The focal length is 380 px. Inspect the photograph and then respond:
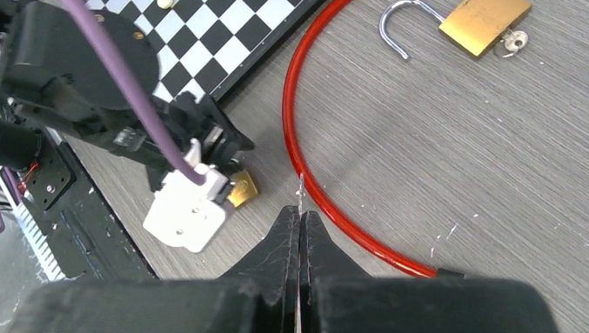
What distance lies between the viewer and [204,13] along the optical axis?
476mm

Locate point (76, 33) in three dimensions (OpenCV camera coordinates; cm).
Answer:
(-11.6, -7.1, 20.4)

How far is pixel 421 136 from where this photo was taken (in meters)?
0.364

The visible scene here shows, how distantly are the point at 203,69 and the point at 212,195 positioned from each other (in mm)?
251

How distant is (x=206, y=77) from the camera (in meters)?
0.453

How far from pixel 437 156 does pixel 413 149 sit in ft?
0.075

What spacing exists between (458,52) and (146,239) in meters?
0.409

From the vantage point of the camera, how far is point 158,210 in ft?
0.861

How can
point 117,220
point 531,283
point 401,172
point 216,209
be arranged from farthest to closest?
point 117,220 > point 401,172 > point 531,283 > point 216,209

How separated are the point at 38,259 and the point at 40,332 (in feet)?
1.962

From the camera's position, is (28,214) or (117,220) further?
(28,214)

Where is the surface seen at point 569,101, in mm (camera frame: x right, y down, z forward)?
(242, -58, 321)

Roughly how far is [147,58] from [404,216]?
0.255 m

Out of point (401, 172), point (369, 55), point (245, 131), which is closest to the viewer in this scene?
point (401, 172)

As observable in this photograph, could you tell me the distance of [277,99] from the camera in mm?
434

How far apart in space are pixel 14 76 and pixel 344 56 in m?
0.300

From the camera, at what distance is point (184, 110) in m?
0.328

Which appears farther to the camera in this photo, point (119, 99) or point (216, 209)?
point (216, 209)

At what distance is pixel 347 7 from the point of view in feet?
1.394

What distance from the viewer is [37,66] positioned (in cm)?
19.4

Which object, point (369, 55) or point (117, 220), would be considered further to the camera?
point (117, 220)

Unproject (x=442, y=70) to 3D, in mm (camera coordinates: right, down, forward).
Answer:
(147, -95, 369)

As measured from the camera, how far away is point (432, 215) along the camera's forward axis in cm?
34.4
